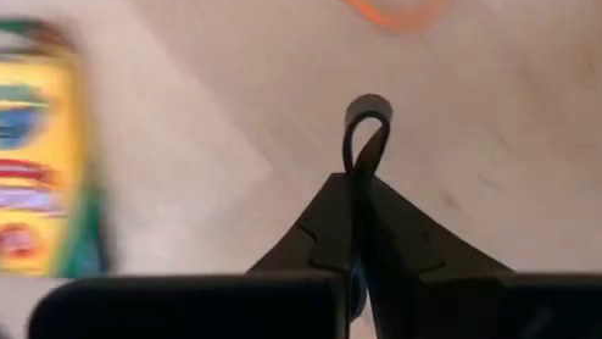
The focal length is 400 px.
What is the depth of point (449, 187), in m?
0.14
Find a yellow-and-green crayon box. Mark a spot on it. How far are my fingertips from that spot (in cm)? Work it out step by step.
Where the fingertips would meet: pixel (358, 192), depth ≈ 10.9 cm
Yellow-and-green crayon box: pixel (11, 134), depth ≈ 15.8 cm
Forward = object depth - fingertip depth = 15.8 - 10.9 = 4.9 cm
Right of the fingertips ≈ -13.5 cm
Down from the fingertips ≈ -1.4 cm
Total distance = sqrt(forward^2 + right^2 + down^2) = sqrt(4.9^2 + (-13.5)^2 + (-1.4)^2) = 14.4 cm
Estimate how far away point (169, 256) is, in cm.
17.4
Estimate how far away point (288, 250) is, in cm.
6.5
